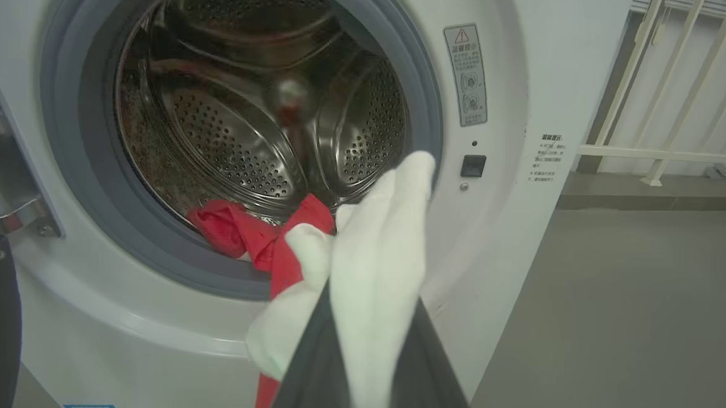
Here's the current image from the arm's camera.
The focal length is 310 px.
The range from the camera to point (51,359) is 34 cm.
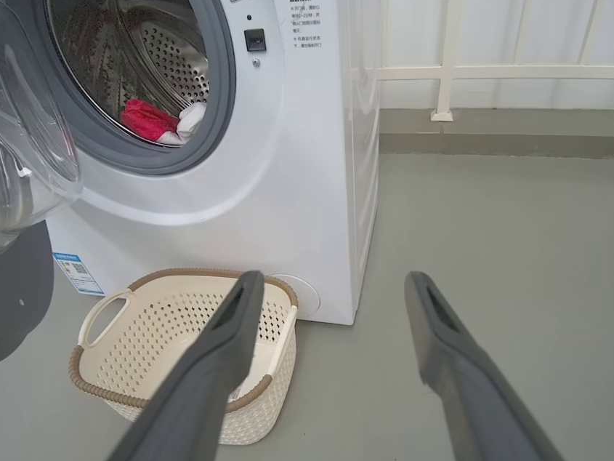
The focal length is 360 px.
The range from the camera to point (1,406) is 61 cm.
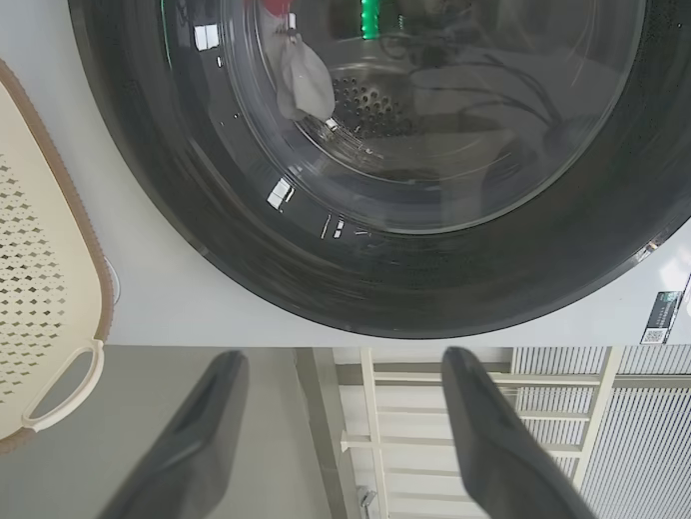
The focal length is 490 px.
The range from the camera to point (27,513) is 55 cm.
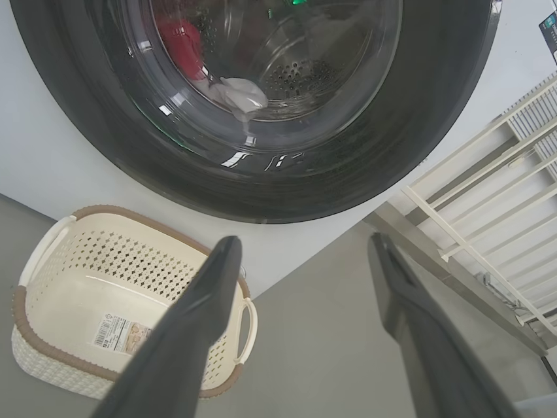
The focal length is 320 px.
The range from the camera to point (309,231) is 56 cm.
